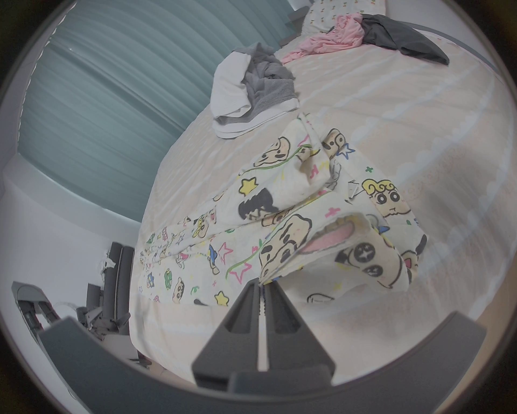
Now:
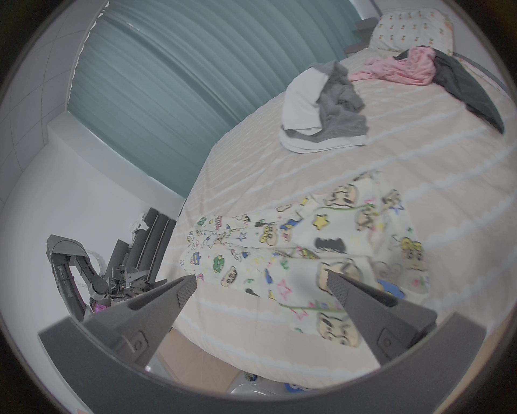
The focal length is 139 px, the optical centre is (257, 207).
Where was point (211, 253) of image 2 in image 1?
[161, 270]
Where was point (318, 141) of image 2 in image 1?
[250, 119]
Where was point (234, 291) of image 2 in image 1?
[186, 306]
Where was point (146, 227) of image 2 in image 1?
[113, 264]
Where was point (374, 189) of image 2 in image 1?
[305, 129]
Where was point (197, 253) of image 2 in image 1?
[150, 274]
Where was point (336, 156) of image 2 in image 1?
[268, 127]
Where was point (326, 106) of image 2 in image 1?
[252, 84]
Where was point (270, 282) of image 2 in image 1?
[213, 285]
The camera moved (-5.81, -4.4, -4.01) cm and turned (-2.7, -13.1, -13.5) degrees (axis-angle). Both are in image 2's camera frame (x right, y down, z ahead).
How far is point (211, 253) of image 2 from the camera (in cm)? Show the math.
Match in image 1: (161, 270)
Lens distortion: too large to triangulate
Estimated depth: about 36.3 cm
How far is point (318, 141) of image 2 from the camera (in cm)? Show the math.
Match in image 1: (250, 119)
Lens distortion: too large to triangulate
Estimated depth: about 31.8 cm
